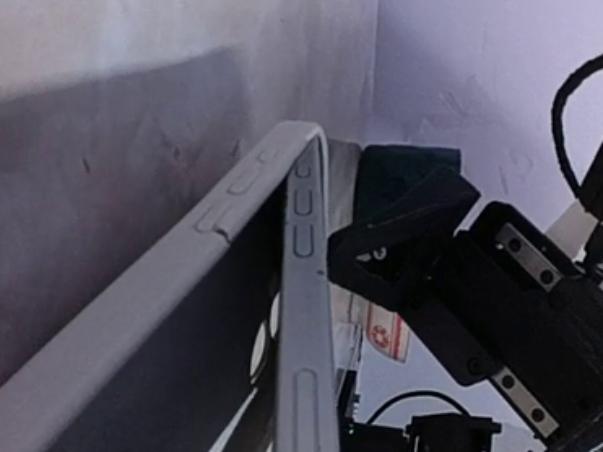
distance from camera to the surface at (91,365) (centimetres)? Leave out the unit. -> 7.1
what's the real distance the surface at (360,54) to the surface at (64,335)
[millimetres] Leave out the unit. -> 385
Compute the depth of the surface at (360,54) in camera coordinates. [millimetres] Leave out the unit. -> 423
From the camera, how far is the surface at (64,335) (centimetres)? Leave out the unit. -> 7.5
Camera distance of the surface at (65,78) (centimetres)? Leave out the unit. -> 8.3
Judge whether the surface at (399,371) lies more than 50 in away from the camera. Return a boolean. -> false
